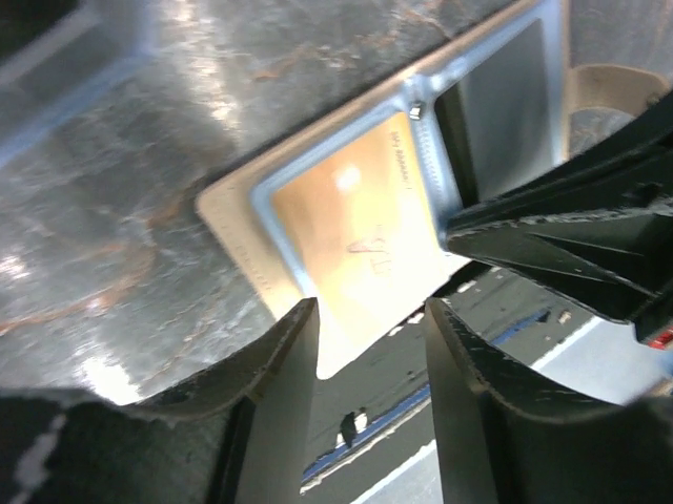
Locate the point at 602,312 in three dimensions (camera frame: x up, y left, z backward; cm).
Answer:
(-2.4, -10.5, -17.1)

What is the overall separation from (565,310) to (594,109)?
141 mm

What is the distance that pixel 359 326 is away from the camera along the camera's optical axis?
19.4 centimetres

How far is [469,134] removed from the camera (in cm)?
17.5

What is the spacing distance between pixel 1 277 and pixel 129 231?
3.1 cm

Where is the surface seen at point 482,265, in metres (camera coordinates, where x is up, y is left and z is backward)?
(-0.007, -0.076, -0.231)

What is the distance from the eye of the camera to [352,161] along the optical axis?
15.7cm

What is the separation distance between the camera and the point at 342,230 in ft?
0.552

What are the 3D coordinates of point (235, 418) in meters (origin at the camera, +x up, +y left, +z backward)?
(-0.023, 0.014, -0.064)

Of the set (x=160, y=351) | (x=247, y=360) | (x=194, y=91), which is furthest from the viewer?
(x=160, y=351)

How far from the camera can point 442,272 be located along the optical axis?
20.3 cm

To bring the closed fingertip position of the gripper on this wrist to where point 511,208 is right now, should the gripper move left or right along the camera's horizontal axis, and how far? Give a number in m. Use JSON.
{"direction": "right", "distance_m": 0.055}

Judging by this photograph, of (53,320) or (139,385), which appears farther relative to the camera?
(139,385)

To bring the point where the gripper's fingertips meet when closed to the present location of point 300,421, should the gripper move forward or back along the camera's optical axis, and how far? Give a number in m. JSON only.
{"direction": "back", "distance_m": 0.035}

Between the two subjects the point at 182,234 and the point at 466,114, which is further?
the point at 466,114

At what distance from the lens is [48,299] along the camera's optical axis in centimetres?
13.1

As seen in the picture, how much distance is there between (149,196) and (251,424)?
8.3 cm

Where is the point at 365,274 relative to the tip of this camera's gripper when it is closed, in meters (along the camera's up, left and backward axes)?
(0.010, 0.000, -0.034)

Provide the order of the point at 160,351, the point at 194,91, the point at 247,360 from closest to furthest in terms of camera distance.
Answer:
the point at 247,360
the point at 194,91
the point at 160,351

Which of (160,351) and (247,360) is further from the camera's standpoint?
(160,351)

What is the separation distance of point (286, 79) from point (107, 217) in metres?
0.063

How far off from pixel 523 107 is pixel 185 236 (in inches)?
5.70

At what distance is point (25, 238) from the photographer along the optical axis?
121mm

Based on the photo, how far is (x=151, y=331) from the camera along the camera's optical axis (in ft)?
0.496

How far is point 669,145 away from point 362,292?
118mm

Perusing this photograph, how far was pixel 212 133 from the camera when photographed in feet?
0.431

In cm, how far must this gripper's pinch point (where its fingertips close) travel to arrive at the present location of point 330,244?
3.3
